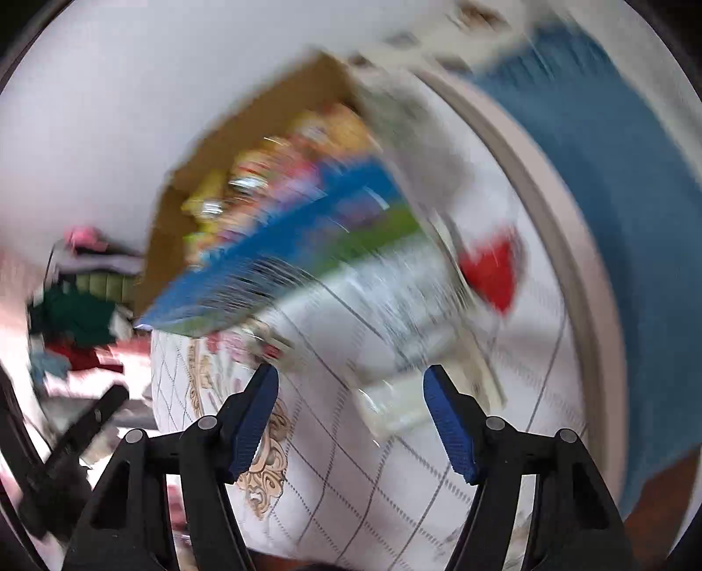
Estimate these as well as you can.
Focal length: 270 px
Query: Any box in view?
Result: yes
